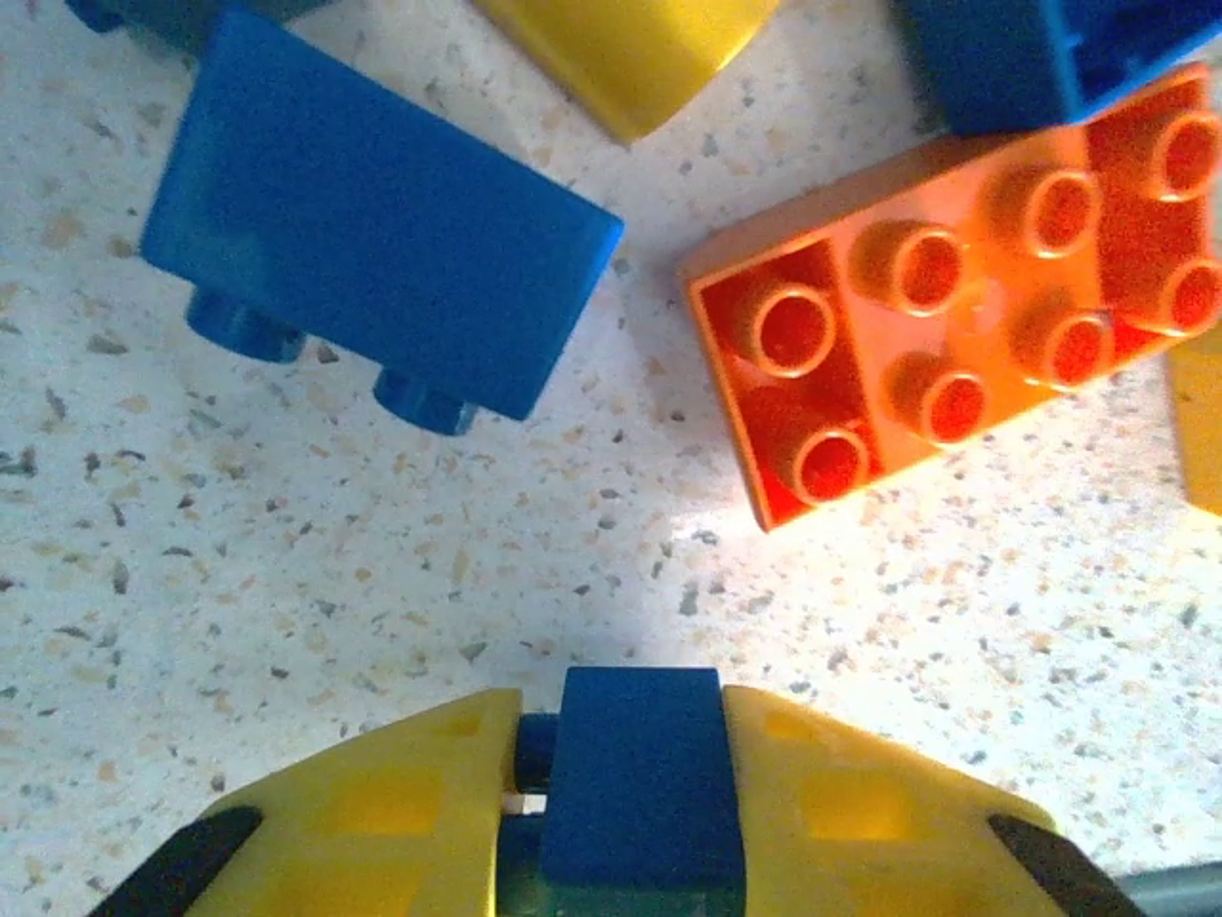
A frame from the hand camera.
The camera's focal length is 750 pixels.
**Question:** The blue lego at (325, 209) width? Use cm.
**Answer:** 1.8 centimetres.

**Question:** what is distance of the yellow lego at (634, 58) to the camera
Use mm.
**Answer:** 73 millimetres.

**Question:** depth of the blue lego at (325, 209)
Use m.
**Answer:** 0.054 metres.

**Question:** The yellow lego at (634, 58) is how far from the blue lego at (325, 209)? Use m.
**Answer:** 0.037 metres.

